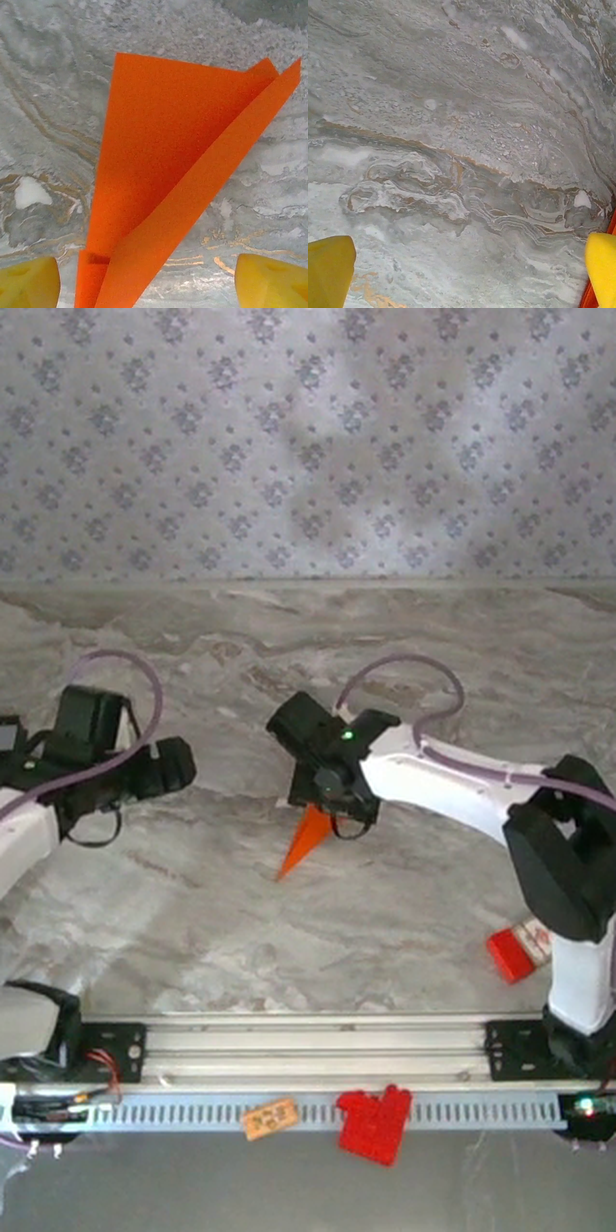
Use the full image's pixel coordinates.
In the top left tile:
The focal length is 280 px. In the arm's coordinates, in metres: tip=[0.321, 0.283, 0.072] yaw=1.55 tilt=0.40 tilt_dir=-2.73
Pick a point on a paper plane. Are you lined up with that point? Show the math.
Paper plane: pixel (161, 185)
Going straight down, the gripper lands at: (162, 232)
Gap right in the picture ~ -0.001 m
Gap up in the picture ~ 0.020 m
Picture right, in the arm's axes = (cos(yaw), sin(yaw)) = (cos(1.55), sin(1.55)) = (0.021, 1.000)
Picture up, in the arm's axes = (-sin(yaw), cos(yaw)) = (-1.000, 0.021)
Move = gap right * picture right + gap up * picture up = -0.001 * (0.021, 1.000) + 0.020 * (-1.000, 0.021) = (-0.020, -0.001) m
Goal = tip + move = (0.321, 0.283) + (-0.020, -0.001) = (0.301, 0.282) m
Length of the move = sqrt((-0.020)**2 + (-0.001)**2) = 0.02002 m
Lined up (within 0.02 m)? 0.02002 >= 0.02, so no
